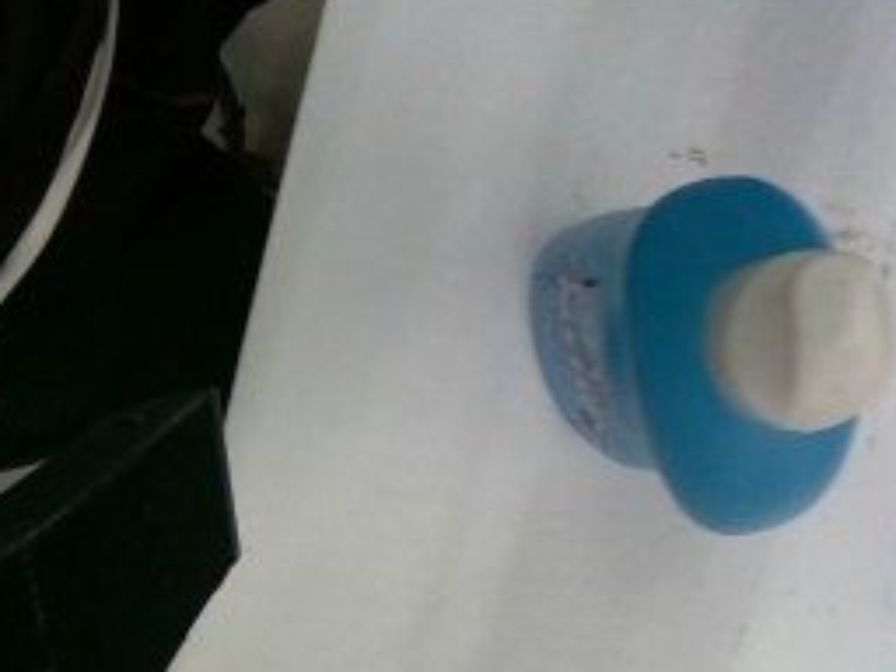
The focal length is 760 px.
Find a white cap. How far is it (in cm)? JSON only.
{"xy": [799, 320], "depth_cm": 12.9}
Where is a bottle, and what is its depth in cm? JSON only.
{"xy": [712, 323], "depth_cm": 14.6}
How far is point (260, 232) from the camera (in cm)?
43.1
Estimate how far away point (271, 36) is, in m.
0.852
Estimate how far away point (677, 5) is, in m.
0.317
